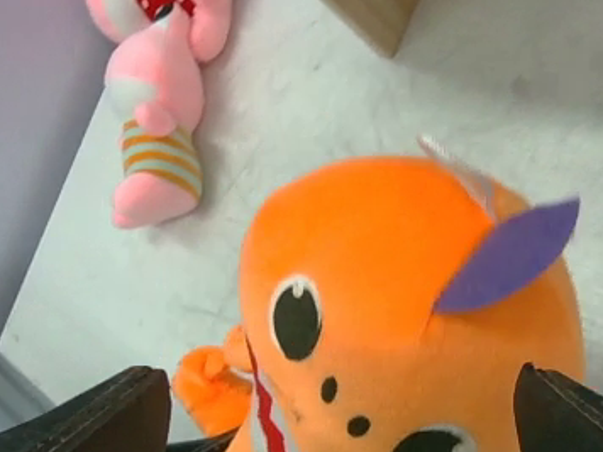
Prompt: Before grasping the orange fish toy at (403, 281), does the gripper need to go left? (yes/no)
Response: no

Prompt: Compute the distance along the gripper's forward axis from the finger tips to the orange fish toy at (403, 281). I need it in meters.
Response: about 0.025 m

